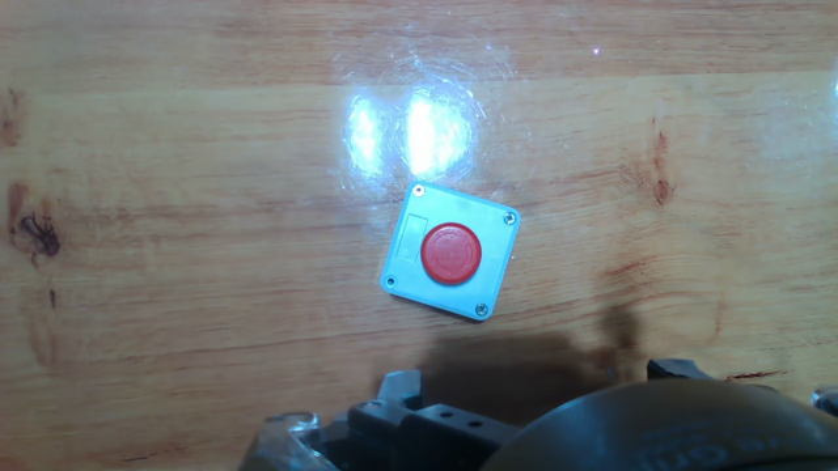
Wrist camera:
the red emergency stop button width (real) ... 3 cm
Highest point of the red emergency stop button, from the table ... 9 cm
